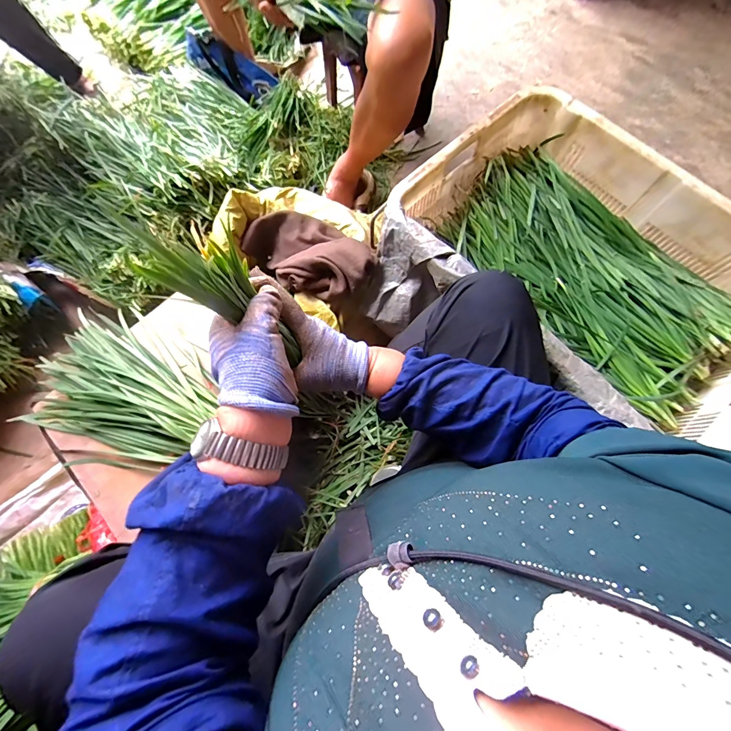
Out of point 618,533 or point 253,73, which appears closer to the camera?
point 618,533

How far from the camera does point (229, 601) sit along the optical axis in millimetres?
244

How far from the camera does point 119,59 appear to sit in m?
1.249

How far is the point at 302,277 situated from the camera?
677 mm

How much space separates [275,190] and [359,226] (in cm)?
22.9

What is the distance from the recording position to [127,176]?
931mm

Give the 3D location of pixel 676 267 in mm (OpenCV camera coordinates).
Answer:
(658, -208, 747)

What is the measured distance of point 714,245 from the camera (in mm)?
686

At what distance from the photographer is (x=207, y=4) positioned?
3.057 feet

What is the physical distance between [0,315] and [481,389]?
1154 millimetres

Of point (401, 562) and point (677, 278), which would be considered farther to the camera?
point (677, 278)

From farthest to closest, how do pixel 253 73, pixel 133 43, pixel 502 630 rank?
pixel 133 43
pixel 253 73
pixel 502 630

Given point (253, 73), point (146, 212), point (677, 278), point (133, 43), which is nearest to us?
point (677, 278)

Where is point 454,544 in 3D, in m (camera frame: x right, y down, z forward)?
(0.062, 0.124, 0.244)

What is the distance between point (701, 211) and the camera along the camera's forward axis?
66.6cm

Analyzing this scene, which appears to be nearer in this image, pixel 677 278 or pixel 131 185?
pixel 677 278

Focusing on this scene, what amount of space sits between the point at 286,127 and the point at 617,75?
47.71 inches

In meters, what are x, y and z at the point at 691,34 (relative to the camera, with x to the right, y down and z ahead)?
(1.350, -1.372, 1.462)

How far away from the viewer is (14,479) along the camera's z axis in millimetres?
851

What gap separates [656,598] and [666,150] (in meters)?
1.669

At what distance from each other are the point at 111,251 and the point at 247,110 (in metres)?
0.577

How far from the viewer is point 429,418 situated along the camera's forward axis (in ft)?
1.292

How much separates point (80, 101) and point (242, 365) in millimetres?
1255
